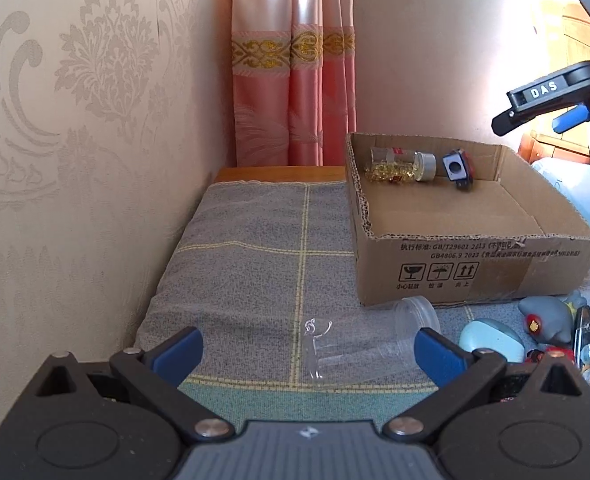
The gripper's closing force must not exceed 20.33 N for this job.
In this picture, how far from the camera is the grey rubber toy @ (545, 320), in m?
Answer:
0.21 metres
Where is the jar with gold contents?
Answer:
In the cardboard box
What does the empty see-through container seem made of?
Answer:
It seems to be made of clear plastic.
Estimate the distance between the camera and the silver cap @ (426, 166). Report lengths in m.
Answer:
0.41 metres
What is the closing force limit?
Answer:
The closing force limit is 20.33 N.
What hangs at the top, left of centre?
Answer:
A pink curtain
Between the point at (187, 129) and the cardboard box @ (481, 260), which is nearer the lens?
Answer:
the cardboard box @ (481, 260)
